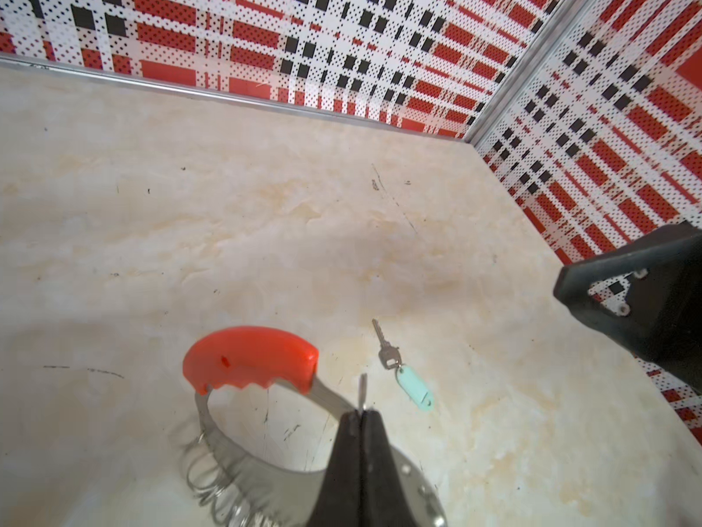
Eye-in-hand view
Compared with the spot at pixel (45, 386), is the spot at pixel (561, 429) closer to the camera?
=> no
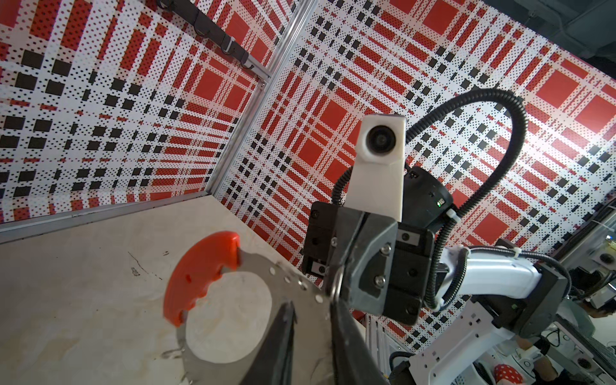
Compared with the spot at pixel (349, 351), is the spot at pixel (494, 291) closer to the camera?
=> no
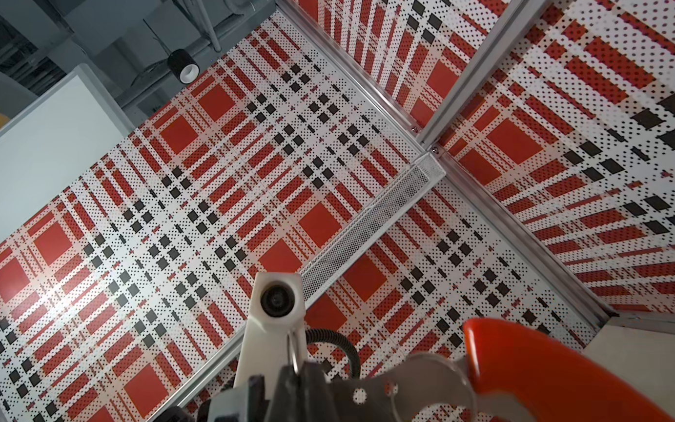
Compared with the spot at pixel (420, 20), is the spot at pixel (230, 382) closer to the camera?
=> no
